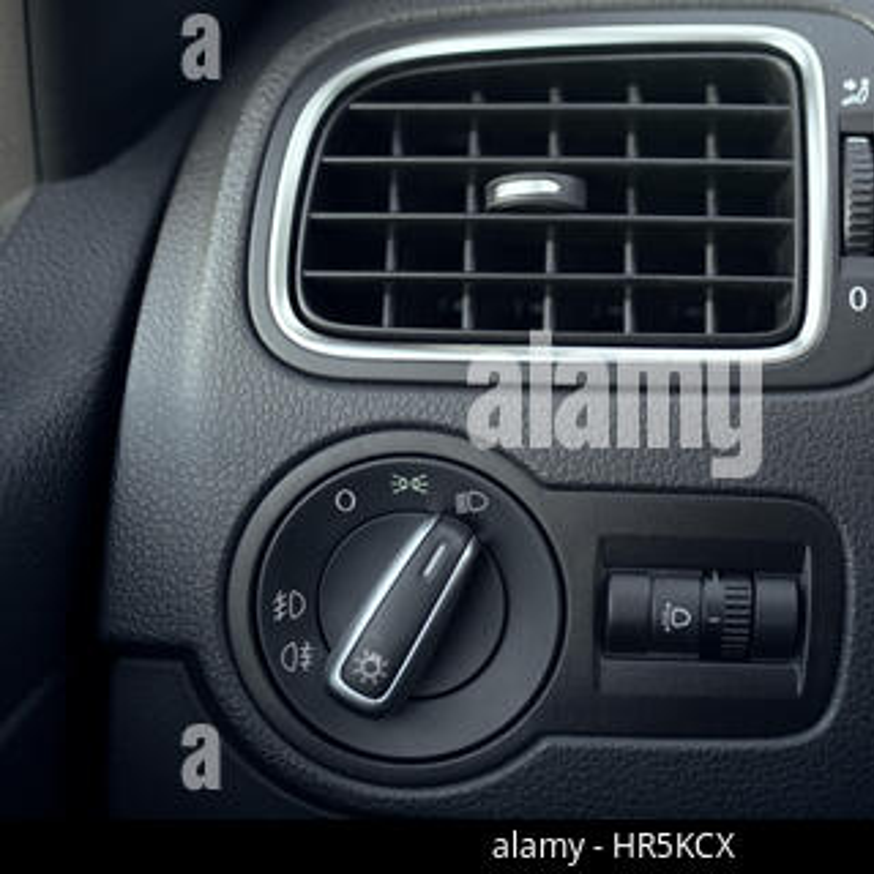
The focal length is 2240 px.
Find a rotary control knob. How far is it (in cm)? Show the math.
Position in the image: (400, 607)
Edge pixels: (247, 536), (550, 665)
Apparent span = sqrt((550 - 247)^2 + (665 - 536)^2) = 329 px
Physical span: about 7.0 cm
Depth = focal length * physical span / apparent span = 2240 * 7.0 / 329 = 47.7 cm
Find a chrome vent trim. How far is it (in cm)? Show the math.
Position in the image: (564, 42)
Edge pixels: (274, 228), (826, 162)
Apparent span = sqrt((826 - 274)^2 + (228 - 162)^2) = 556 px
Physical span: about 12.0 cm
Depth = focal length * physical span / apparent span = 2240 * 12.0 / 556 = 48.3 cm
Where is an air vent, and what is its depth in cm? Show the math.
Position in the image: (561, 200)
Edge pixels: (299, 217), (801, 184)
Apparent span = sqrt((801 - 299)^2 + (217 - 184)^2) = 503 px
Physical span: about 11.0 cm
Depth = focal length * physical span / apparent span = 2240 * 11.0 / 503 = 49.0 cm
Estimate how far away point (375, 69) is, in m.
0.50
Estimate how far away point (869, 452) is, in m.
0.47
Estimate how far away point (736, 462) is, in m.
0.47
